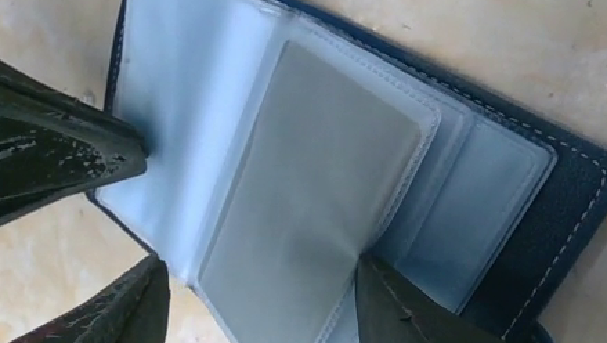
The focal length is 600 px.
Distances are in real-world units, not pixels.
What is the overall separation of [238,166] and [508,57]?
81 millimetres

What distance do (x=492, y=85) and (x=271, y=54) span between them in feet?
0.20

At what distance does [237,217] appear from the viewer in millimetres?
182

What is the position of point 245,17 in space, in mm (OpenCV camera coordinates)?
(-17, -43, 169)

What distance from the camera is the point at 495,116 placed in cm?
13.8

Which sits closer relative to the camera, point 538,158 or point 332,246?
point 538,158

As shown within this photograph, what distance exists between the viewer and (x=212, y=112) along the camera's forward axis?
18.2 cm

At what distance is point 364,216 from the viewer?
153mm

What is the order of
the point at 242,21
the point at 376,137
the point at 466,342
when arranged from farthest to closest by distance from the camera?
the point at 242,21 > the point at 376,137 > the point at 466,342

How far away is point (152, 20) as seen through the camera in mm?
190

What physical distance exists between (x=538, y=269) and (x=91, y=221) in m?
0.17

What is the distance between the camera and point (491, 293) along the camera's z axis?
14.2cm

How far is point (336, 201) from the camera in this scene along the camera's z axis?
158 mm

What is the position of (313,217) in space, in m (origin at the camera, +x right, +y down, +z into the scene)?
(0.002, 0.013, 0.163)

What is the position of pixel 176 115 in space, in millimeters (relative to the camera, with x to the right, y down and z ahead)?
(-41, -18, 191)

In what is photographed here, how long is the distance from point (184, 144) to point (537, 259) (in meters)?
0.11

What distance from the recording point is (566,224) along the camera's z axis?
0.435 ft

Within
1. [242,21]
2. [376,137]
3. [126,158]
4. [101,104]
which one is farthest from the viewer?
[101,104]

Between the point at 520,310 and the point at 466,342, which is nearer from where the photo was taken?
the point at 466,342

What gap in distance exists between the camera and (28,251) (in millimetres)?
268

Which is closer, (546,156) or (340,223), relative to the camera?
(546,156)

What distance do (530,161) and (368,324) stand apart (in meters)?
0.05

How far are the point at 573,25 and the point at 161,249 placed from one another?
0.14 metres
